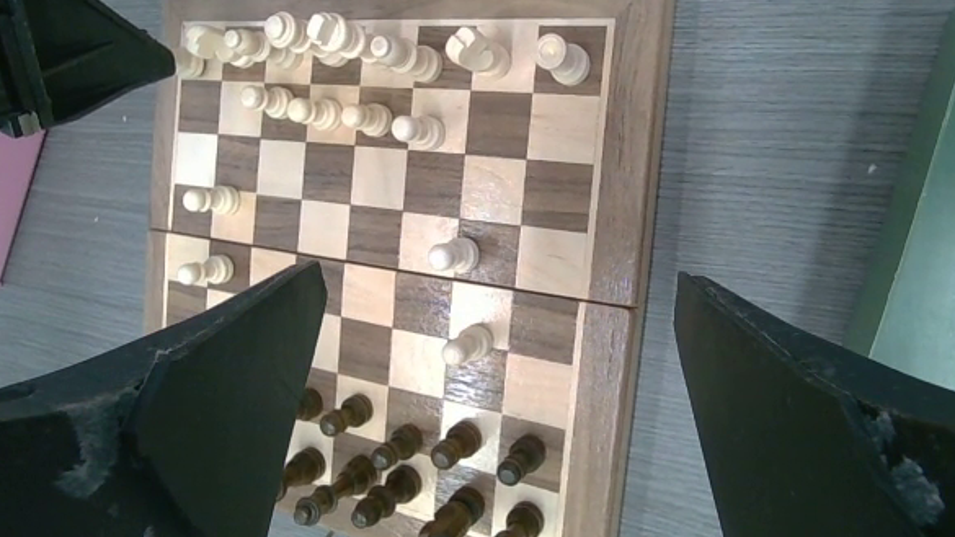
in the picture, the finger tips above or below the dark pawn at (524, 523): Above.
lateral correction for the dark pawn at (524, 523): Right.
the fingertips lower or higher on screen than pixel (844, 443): Higher.
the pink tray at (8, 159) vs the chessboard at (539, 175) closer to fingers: The chessboard.
